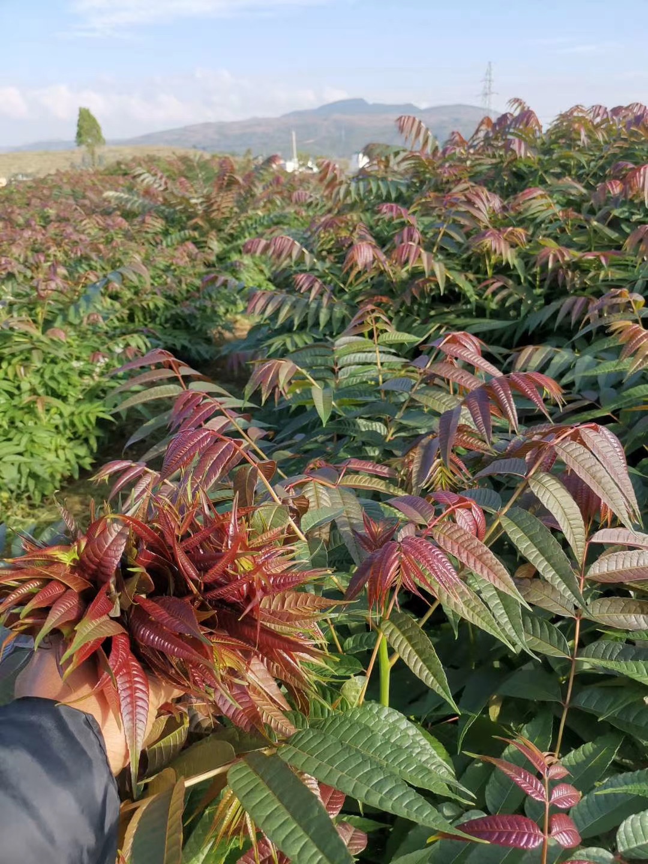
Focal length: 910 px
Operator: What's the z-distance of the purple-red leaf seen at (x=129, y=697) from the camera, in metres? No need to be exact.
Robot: ~0.63 metres
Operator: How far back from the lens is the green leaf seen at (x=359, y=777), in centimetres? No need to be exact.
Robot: ~65 centimetres
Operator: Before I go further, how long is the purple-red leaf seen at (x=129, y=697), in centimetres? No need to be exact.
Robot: ~11 centimetres
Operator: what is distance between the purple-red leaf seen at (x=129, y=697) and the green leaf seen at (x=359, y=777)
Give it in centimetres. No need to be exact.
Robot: ~17 centimetres
